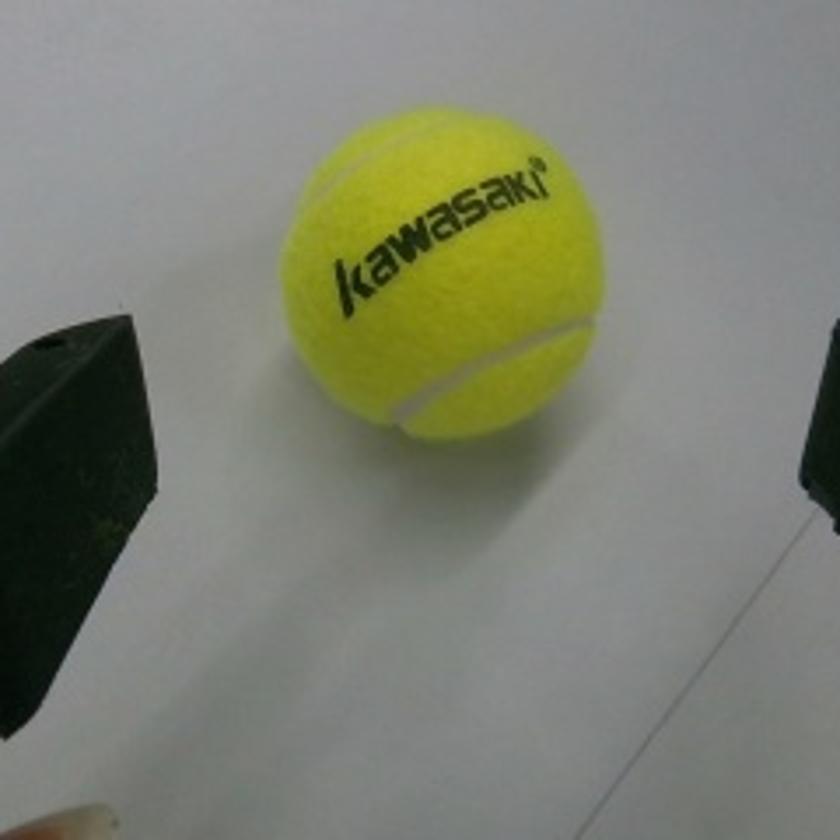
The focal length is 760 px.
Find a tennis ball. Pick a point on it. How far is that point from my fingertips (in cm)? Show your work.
Where the fingertips would meet: at (464, 387), depth ≈ 10.8 cm
Tennis ball: at (442, 288), depth ≈ 12.9 cm
Ahead = object depth - fingertip depth = 12.9 - 10.8 = 2.1 cm
Right of the fingertips ≈ -0.3 cm
Down from the fingertips ≈ -1.8 cm
Distance = sqrt(ahead^2 + right^2 + down^2) = sqrt(2.1^2 + (-0.3)^2 + (-1.8)^2) = 2.8 cm
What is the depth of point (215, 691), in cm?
14.5
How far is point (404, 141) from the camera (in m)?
0.134
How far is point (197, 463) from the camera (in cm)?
16.7
